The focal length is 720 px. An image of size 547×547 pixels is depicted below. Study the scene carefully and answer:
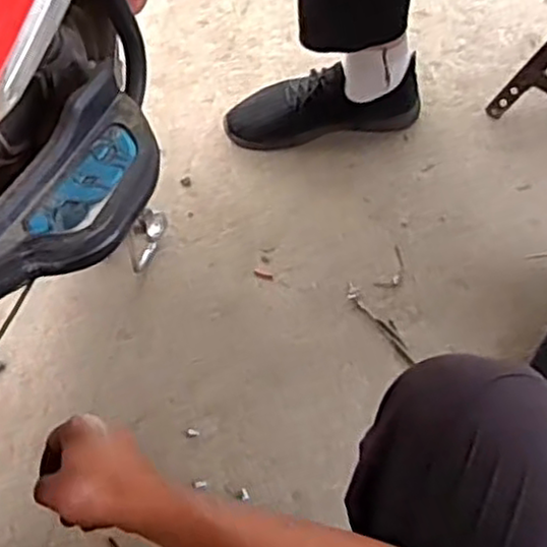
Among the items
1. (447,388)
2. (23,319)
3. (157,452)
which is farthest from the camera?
(23,319)

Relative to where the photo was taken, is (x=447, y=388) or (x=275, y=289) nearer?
(x=447, y=388)

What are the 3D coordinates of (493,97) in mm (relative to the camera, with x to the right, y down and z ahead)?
(311, -254, 1134)

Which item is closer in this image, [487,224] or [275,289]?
[275,289]

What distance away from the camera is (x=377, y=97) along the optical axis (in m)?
1.014

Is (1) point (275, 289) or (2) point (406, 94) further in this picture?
(2) point (406, 94)

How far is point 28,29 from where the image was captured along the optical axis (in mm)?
494

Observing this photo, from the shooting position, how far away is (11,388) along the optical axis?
815mm

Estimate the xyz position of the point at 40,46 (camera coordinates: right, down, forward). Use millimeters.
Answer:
(-170, -165, 514)

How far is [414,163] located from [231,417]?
472 millimetres

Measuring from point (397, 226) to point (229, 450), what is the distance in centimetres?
39.2

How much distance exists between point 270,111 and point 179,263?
262 mm

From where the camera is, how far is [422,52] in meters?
1.190

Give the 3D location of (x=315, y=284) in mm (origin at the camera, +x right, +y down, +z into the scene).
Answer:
(49, 15, 939)

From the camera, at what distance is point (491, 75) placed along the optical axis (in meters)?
1.169

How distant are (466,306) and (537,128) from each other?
0.322 m

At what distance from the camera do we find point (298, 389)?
0.852 metres

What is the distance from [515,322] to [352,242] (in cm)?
21.8

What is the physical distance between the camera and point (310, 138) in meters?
1.060

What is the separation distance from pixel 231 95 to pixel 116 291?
0.380 m

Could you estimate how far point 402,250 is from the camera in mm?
984

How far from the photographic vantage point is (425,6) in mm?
1275

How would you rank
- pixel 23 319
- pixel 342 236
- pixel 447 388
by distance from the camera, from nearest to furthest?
pixel 447 388, pixel 23 319, pixel 342 236
